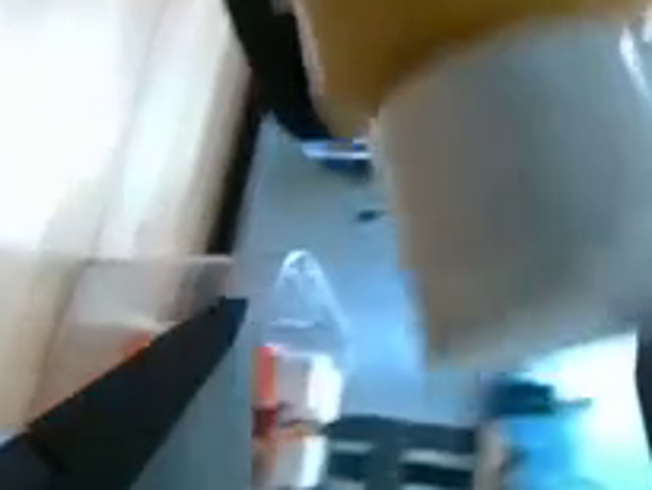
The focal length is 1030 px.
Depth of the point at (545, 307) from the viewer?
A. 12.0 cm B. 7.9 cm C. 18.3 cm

B.

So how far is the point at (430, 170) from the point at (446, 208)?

0.3 cm

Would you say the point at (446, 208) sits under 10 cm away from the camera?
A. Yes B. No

A.

